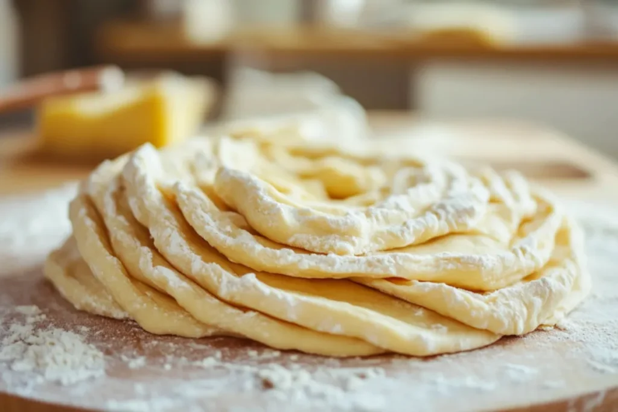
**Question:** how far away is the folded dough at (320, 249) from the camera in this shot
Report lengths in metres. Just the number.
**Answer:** 0.418

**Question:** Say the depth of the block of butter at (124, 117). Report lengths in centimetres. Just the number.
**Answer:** 73.6

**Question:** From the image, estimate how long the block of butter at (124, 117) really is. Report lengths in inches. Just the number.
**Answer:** 5.0

